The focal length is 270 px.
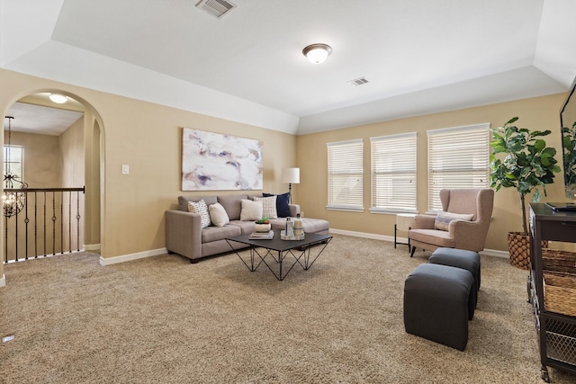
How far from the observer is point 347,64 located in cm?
363

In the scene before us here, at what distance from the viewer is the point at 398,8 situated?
97.4 inches

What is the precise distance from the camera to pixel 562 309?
58.0 inches

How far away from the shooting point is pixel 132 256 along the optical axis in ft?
13.0

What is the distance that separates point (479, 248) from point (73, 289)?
482 cm

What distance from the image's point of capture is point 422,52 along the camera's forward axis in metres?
3.29

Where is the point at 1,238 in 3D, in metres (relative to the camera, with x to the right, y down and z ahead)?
(-3.09, 0.50, 2.92)

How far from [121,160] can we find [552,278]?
4641mm

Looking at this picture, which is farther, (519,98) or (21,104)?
(21,104)

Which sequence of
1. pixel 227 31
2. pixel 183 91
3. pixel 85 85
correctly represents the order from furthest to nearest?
pixel 183 91, pixel 85 85, pixel 227 31

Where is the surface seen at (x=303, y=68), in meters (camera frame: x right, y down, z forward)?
(0.22, -1.73, 3.80)

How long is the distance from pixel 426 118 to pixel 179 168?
4353mm

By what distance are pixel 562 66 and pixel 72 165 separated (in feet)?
28.4

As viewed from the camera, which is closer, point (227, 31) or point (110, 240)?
point (227, 31)

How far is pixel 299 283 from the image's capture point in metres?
2.96

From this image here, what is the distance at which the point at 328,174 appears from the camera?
6168mm

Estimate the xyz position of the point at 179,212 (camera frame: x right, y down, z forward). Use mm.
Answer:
(-1606, 307, 4016)

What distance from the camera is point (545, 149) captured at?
339cm

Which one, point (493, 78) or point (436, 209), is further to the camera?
point (436, 209)

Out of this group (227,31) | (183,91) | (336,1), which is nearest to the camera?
(336,1)

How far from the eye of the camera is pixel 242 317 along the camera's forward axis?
87.6 inches

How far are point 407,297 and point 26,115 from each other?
7.46 meters

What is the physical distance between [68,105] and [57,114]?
933mm
